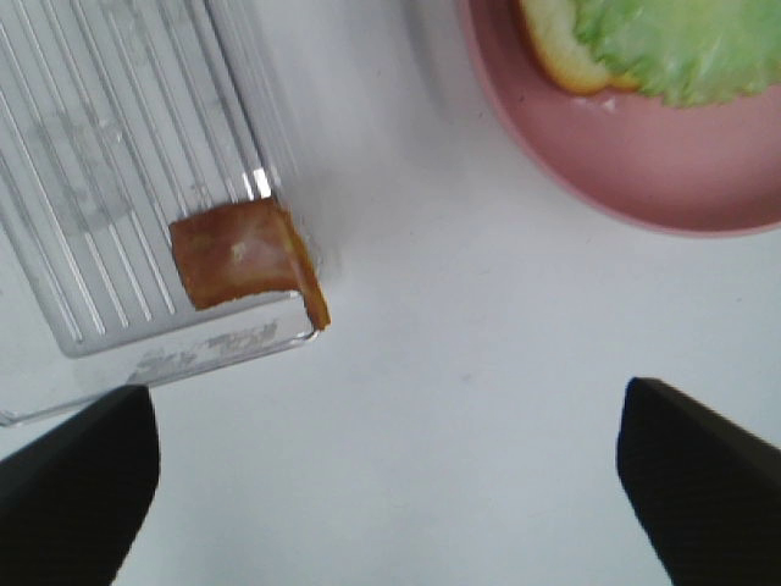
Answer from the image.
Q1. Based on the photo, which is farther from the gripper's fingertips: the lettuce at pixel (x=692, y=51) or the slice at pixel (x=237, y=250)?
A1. the lettuce

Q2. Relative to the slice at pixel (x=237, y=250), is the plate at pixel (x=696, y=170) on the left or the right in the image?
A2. right

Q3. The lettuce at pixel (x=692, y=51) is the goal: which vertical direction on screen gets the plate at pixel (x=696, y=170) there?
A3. up

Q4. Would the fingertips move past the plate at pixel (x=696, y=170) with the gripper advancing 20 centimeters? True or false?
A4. true

